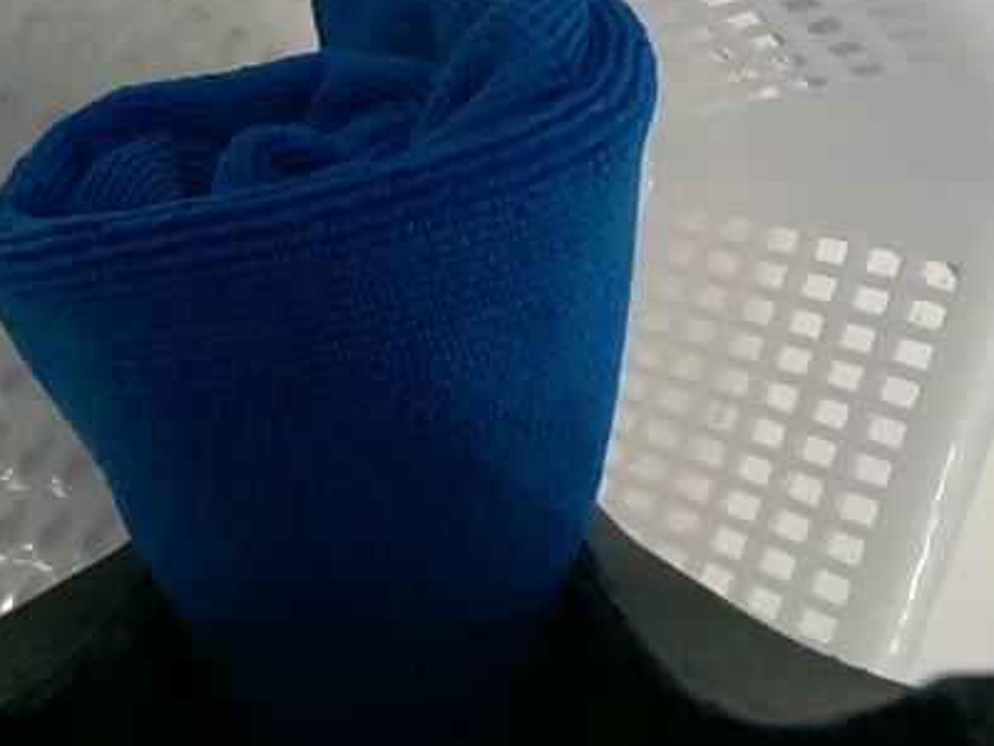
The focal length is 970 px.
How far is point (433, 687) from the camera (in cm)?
9.2
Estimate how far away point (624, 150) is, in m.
0.083
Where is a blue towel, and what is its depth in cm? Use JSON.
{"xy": [316, 289], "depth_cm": 7.4}
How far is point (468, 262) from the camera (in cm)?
7.7
